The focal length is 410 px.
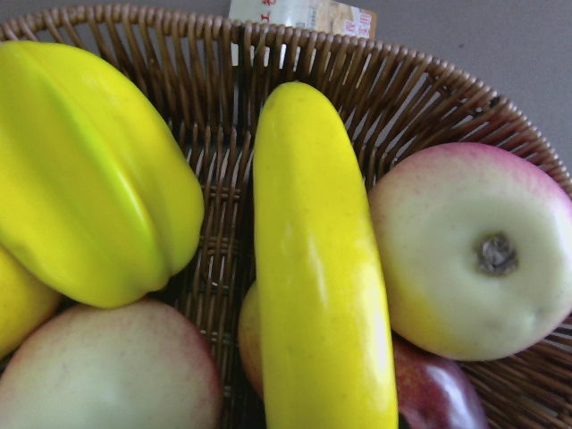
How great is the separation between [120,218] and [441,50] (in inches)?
6.85

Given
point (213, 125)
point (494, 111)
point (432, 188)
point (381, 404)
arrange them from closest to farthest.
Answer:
point (381, 404)
point (432, 188)
point (494, 111)
point (213, 125)

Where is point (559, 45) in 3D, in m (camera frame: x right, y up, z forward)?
(0.140, 0.087, 0.212)

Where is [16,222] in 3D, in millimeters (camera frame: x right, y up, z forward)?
(-88, -3, 134)

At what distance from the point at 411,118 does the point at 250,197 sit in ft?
0.271

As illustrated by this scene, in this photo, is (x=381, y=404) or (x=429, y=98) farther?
(x=429, y=98)

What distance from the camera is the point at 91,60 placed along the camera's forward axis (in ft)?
0.481

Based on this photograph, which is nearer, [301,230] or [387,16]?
[301,230]

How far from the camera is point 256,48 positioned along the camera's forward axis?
0.541 feet

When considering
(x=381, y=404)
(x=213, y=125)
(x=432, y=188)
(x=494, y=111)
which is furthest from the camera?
(x=213, y=125)

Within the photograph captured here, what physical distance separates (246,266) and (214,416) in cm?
6.8

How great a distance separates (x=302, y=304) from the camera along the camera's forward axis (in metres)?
0.115

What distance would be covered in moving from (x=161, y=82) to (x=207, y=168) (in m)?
0.043

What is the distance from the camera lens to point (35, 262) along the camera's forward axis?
0.138 metres

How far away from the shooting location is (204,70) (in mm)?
177

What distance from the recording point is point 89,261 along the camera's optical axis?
5.57 inches

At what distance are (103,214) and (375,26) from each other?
158 mm

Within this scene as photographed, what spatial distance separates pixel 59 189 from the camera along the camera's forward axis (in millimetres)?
134

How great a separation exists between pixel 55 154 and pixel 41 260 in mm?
36

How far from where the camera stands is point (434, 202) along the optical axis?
0.132m

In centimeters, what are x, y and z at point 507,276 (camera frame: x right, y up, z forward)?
(6.8, -2.0, 12.8)

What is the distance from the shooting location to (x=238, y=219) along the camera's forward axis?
0.658ft

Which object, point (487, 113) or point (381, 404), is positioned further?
point (487, 113)
